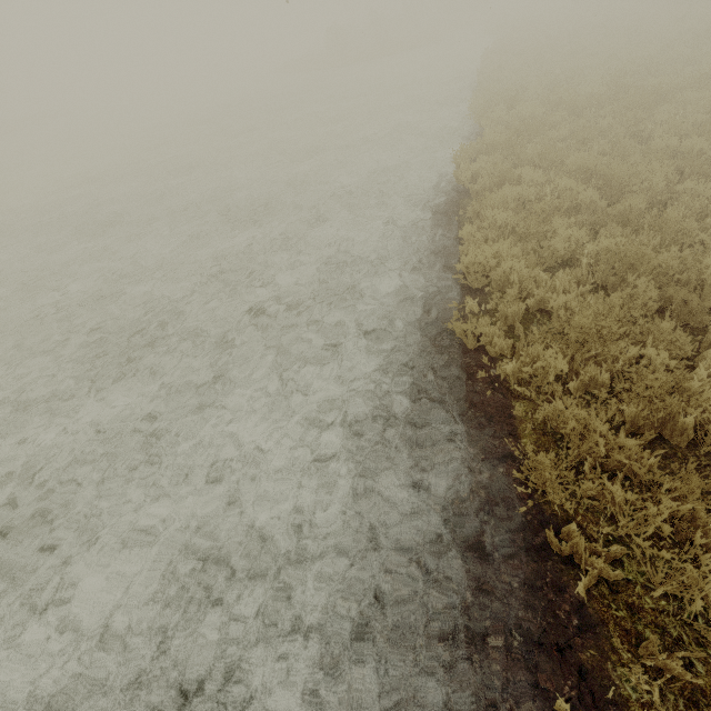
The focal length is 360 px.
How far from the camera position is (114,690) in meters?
2.80

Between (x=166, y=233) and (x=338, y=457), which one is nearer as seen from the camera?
(x=338, y=457)

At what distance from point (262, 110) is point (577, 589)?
26.4 metres

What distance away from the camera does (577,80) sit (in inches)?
460

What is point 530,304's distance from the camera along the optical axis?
468 centimetres

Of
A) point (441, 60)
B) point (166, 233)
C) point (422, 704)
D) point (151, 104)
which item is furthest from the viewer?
point (151, 104)

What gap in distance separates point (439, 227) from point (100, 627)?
24.4 ft

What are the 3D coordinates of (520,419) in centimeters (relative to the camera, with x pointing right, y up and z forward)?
(170, -66, 366)

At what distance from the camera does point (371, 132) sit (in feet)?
45.3

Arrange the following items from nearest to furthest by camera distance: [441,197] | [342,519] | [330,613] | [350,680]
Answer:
[350,680] → [330,613] → [342,519] → [441,197]

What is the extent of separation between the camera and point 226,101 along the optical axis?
28172 millimetres

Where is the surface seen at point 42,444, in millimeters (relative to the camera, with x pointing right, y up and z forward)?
(-4213, -1205, 4789)

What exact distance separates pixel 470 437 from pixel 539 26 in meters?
34.4

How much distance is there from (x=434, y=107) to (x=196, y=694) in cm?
1866

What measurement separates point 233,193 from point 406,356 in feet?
30.0

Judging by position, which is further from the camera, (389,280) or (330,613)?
(389,280)

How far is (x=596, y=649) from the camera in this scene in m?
2.36

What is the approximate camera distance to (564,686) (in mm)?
2271

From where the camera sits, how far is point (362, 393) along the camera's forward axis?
175 inches

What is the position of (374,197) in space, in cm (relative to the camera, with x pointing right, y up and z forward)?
(49, 396, 888)

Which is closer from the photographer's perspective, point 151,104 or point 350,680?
point 350,680

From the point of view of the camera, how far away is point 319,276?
6.61m
